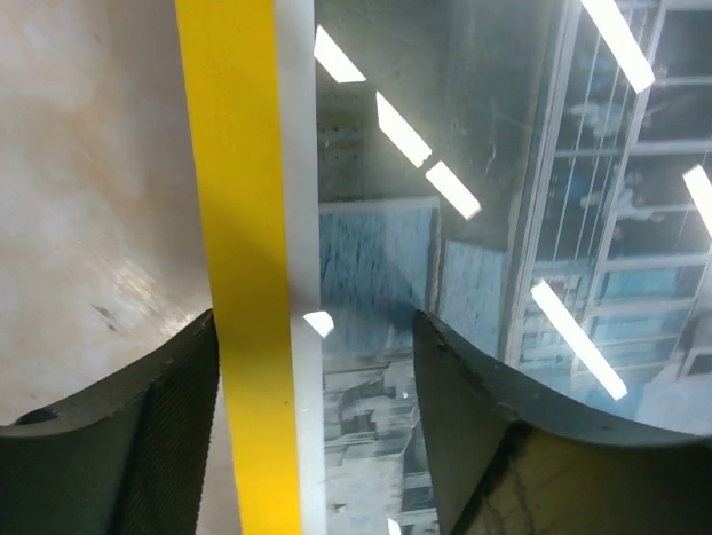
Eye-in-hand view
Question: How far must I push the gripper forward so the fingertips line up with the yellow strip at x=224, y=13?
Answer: approx. 26 mm

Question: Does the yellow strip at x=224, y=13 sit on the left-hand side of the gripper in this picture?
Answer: yes

